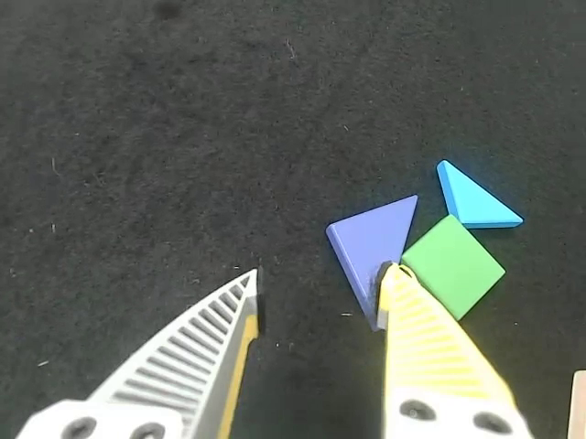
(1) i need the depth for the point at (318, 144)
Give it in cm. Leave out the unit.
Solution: 20.5
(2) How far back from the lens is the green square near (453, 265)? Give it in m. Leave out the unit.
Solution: 0.181
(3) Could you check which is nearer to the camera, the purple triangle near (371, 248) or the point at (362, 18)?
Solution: purple triangle near (371, 248)
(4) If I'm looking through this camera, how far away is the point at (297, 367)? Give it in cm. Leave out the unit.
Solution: 16.4
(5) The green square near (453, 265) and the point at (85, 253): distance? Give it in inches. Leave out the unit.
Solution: 6.0
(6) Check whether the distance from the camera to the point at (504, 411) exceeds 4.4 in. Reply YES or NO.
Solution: NO
